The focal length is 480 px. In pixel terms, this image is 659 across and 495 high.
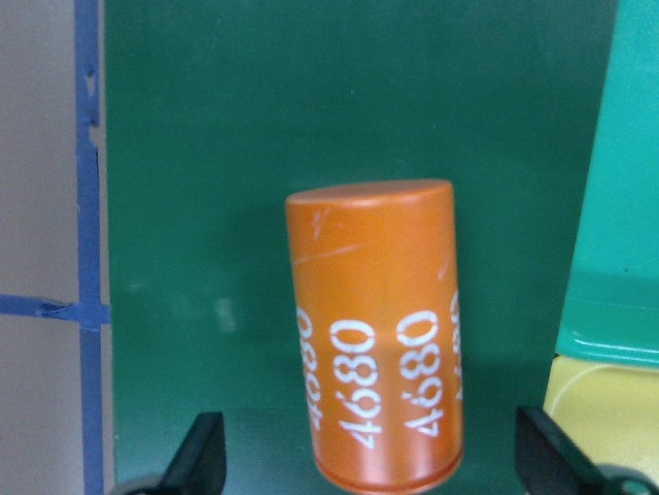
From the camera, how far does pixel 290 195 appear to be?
14.6 centimetres

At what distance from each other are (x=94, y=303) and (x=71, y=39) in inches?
4.68

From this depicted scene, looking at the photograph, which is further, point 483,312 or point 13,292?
point 13,292

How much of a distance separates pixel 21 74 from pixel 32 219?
64 mm

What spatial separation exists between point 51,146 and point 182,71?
0.109 meters

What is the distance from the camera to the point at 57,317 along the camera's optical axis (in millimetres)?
229

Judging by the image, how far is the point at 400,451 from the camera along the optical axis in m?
0.127

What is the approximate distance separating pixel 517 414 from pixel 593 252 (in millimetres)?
111

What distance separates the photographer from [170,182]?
14.7 cm

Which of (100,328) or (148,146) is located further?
(100,328)

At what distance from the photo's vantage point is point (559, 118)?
0.146m

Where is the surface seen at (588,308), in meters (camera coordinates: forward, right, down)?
(0.220, 0.117, 0.030)

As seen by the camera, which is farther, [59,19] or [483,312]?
[59,19]

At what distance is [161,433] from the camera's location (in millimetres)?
166

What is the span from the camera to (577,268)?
0.222 metres

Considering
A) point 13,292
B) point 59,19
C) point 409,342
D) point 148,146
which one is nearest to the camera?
point 409,342

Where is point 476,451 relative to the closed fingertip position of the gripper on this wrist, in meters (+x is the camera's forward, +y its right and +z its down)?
(0.011, 0.040, 0.014)

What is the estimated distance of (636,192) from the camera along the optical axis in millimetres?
216

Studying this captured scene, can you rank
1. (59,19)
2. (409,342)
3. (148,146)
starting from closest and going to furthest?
(409,342)
(148,146)
(59,19)

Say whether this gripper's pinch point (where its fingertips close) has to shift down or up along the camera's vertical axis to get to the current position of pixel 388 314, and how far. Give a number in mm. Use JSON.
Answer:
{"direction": "up", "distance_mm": 42}

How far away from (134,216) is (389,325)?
8.7 centimetres

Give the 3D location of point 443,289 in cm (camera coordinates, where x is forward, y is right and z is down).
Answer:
(12.8, 2.9, 1.2)

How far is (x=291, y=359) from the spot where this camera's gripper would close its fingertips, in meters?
0.033

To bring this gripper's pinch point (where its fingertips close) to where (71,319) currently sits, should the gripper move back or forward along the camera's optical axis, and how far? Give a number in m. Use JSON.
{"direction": "forward", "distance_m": 0.070}

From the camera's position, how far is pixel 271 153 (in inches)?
5.78

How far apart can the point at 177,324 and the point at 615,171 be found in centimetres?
19.6

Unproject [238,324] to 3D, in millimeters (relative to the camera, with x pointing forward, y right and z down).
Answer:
(158, -32, 27)
